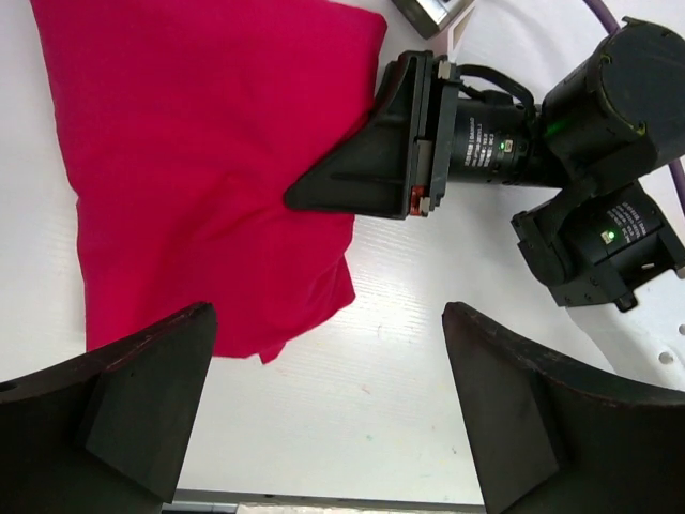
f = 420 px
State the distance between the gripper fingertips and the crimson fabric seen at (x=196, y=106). 182 millimeters
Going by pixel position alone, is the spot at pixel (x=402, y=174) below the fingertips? no
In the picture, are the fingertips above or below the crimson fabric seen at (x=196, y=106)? below
